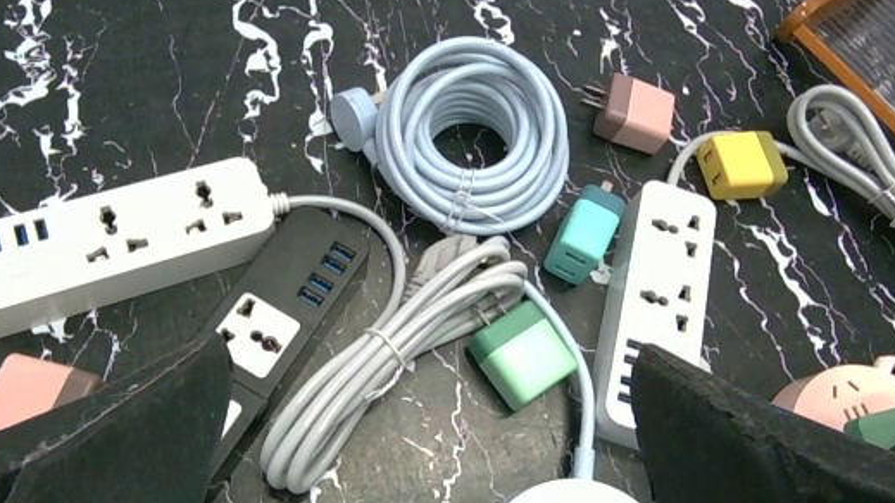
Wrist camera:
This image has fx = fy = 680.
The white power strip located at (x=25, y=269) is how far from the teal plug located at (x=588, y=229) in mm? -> 292mm or so.
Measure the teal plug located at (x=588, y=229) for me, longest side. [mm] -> I'd say 60mm.
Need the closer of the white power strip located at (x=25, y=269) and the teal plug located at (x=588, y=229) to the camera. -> The white power strip sits closer.
